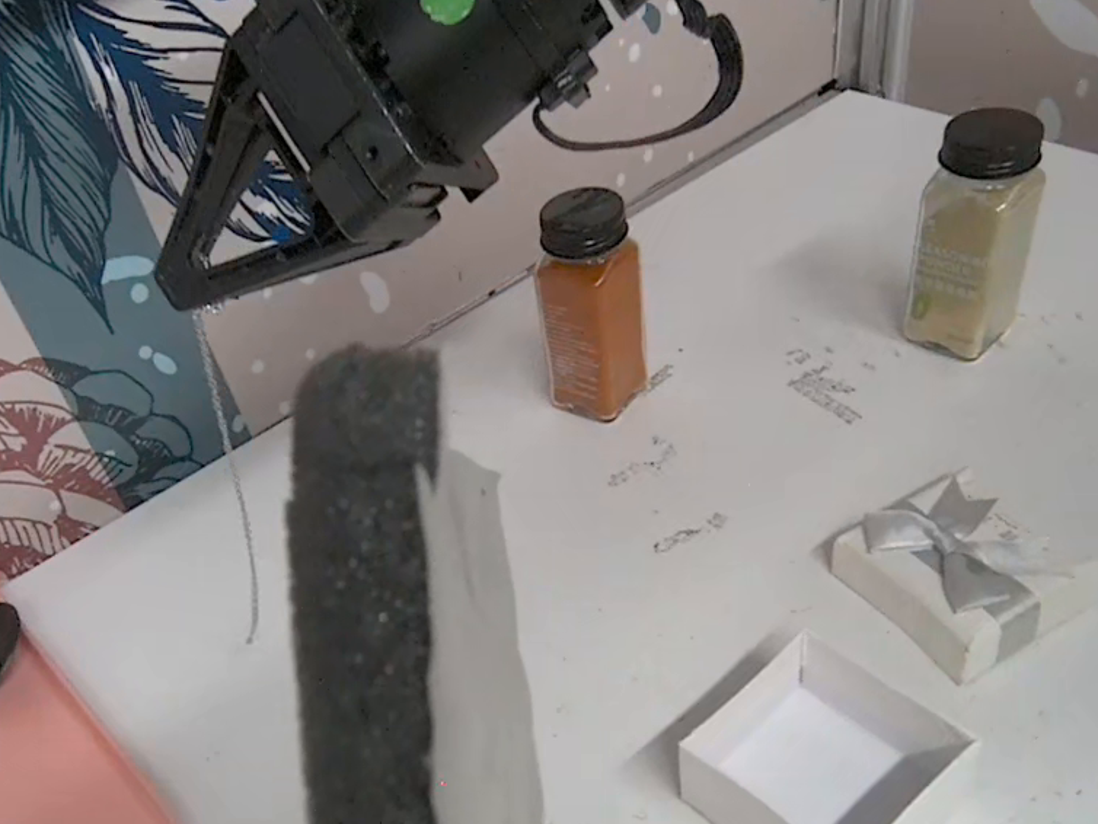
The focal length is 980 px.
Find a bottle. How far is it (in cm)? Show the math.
Pixel: (977, 213)
Endpoints: (920, 218), (1029, 242)
Span in pixels = sqrt((1029 - 920)**2 + (242 - 218)**2) = 112 px
Physical span ~ 5.1 cm
Distance from the camera = focal length * physical span / span in pixels = 980 * 5.1 / 112 = 44.6 cm
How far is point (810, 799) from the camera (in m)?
0.361
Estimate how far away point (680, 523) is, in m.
0.472
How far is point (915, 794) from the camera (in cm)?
35.7
